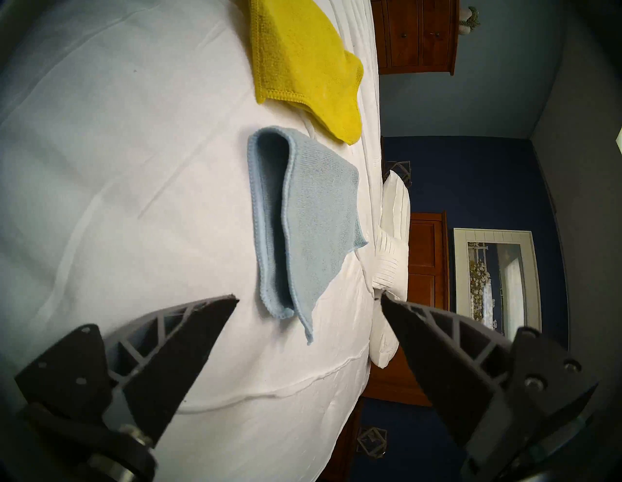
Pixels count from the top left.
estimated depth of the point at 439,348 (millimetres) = 68
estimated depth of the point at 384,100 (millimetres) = 2240
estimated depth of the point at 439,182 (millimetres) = 2250
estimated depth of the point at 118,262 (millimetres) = 76
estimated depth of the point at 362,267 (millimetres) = 596
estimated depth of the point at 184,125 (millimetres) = 100
